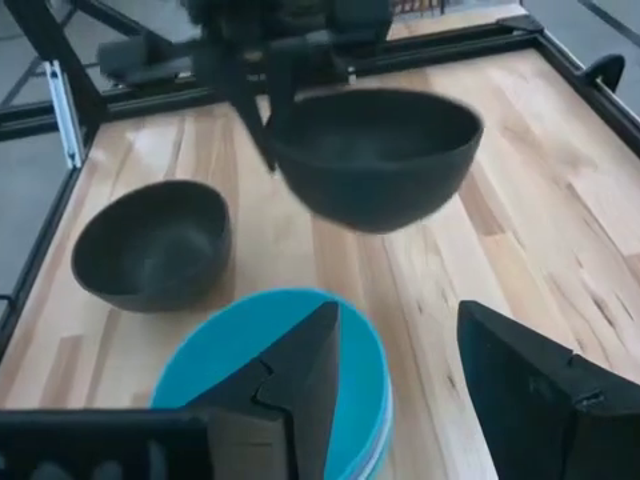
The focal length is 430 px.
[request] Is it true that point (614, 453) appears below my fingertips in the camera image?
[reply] yes
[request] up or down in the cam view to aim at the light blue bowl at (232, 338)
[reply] down
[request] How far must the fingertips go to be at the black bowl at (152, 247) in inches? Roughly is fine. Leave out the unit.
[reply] 17
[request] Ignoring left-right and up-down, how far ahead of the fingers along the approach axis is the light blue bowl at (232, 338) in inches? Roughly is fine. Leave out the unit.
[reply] 7
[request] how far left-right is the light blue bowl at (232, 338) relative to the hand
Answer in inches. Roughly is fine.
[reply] 4 to the left
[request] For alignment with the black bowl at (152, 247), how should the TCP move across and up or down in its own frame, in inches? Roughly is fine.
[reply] 9 to the left, 4 down
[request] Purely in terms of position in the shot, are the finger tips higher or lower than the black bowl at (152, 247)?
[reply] lower
